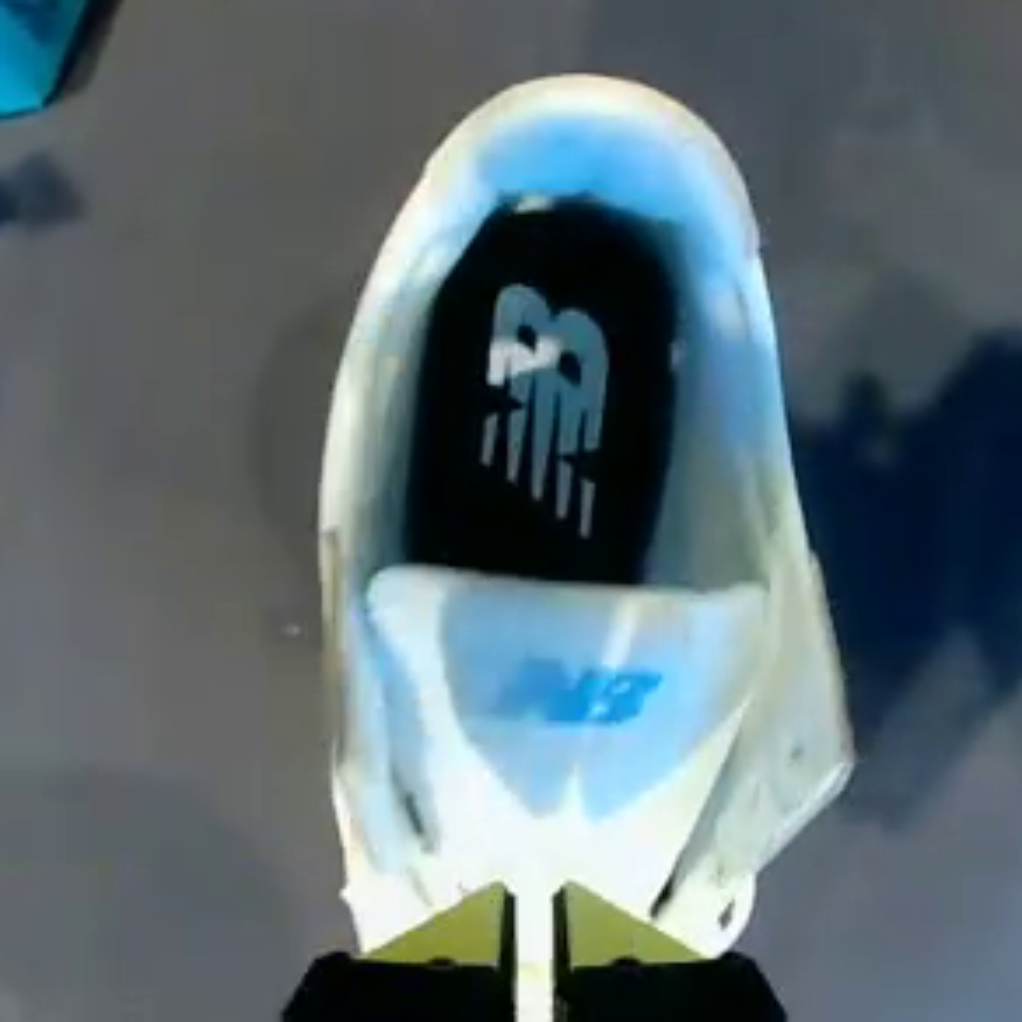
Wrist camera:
Does the width of the white tongue fall short of 0.1 m?
[1] Yes
[2] No

[1] Yes

With respect to the black insole, does the shoe appear down or up in the frame?
[1] down
[2] up

[1] down

The black insole is fixed in place. Closer to the camera or farther from it: which way does the white tongue have to go to reach it?
[1] closer
[2] farther

[2] farther

Please state whether the black insole is down or up from the white tongue in the image frame.
[1] down
[2] up

[2] up

which direction in depth does the shoe travel to get to the black insole: farther from the camera or closer to it?
[1] farther
[2] closer

[1] farther

